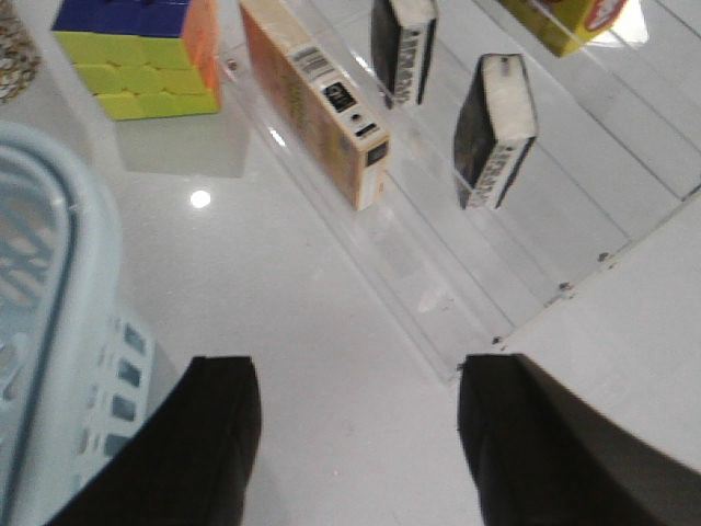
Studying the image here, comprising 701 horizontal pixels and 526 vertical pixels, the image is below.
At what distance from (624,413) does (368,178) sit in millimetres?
232

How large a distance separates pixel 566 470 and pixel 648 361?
34.7cm

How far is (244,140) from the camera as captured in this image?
441 mm

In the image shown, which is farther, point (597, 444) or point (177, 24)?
point (177, 24)

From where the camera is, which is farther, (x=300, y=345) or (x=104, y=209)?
(x=300, y=345)

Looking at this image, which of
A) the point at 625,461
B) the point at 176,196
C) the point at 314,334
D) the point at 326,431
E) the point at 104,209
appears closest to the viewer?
the point at 625,461

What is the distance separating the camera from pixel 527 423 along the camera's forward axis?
0.298 feet

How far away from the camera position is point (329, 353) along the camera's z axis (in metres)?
0.373

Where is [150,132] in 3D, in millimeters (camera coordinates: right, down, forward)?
(-160, -96, 442)

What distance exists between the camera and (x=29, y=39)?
1.465 ft

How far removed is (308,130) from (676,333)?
299 millimetres

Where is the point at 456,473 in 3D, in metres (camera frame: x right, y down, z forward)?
(0.069, 0.142, 0.345)

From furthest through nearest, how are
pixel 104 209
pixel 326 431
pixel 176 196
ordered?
pixel 176 196 → pixel 326 431 → pixel 104 209

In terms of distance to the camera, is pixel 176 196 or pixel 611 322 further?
pixel 176 196

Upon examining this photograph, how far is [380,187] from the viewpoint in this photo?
400 mm

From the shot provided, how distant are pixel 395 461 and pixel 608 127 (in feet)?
1.045

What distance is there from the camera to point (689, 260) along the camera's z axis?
405 millimetres

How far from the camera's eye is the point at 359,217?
0.415 metres

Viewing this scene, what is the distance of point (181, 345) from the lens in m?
0.373

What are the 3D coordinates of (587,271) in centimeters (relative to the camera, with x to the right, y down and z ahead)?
(17.8, 1.5, 40.1)

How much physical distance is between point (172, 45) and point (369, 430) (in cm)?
28.9

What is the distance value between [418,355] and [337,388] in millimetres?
60

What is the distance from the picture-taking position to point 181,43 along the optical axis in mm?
365
